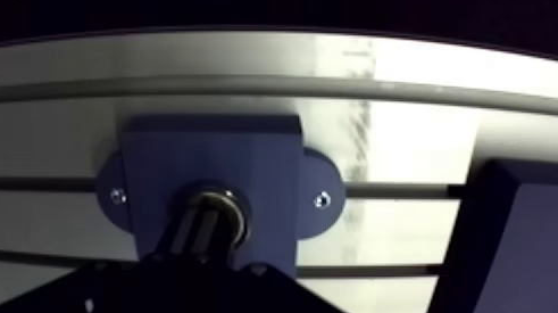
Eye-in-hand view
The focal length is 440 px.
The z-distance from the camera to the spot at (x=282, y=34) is 0.18 m.
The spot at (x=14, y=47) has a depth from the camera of 0.18 m.
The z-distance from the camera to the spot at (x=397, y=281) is 0.23 m.
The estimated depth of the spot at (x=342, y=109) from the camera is 0.19 m.
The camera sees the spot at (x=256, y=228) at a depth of 0.19 m.
